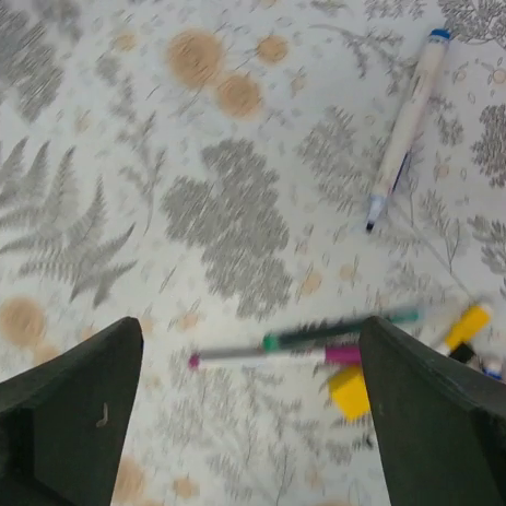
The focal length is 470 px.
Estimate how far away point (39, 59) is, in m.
0.34
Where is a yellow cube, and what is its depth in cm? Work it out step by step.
Location: (345, 383)
Edges: (343, 370), (354, 419)
Apparent size = √((354 − 343)² + (419 − 370)²) = 50 px
True size ≈ 3.4 cm
Depth = focal length × true size ÷ apparent size = 470 × 3.4 ÷ 50 = 32.0 cm
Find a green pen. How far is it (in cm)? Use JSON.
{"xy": [278, 341], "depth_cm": 34.6}
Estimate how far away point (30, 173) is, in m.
0.35
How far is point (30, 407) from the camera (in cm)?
7.8
